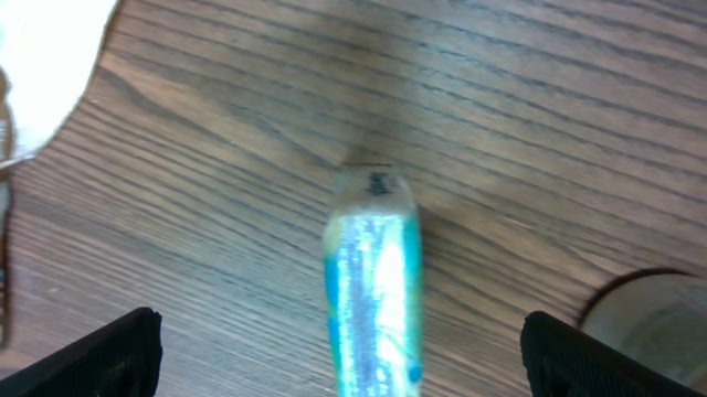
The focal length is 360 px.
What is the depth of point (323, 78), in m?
0.14
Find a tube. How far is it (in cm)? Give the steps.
Pixel: (373, 254)
Endpoints: (325, 280), (422, 280)
Apparent size = 422 - 325 = 97 px
Real size ≈ 2.9 cm
Distance = focal length × real size / apparent size = 360 × 2.9 / 97 = 10.8 cm
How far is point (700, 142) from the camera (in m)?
0.14
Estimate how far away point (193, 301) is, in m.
0.17
